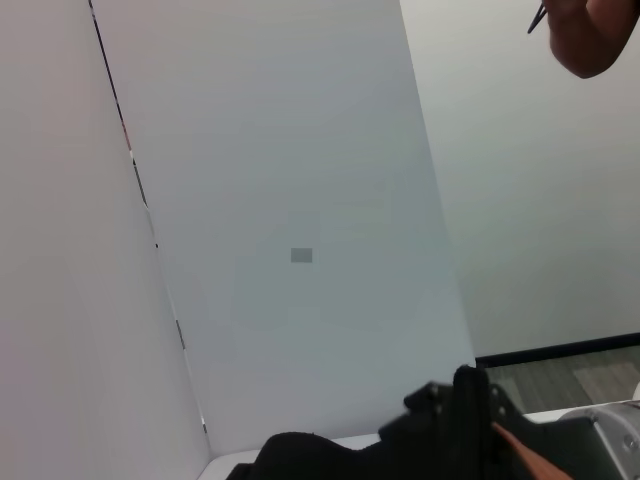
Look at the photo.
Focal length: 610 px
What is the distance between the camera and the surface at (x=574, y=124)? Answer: 2.3 metres.
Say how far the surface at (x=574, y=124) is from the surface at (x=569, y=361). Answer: 1.0 metres.
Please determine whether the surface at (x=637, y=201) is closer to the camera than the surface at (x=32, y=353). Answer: No.
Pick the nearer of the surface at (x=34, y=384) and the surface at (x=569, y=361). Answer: The surface at (x=34, y=384).
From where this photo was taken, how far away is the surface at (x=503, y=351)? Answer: 2.6 metres.
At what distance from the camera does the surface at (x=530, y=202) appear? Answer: 2.4 metres.
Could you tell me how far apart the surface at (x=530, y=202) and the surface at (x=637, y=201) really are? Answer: 0.4 metres.
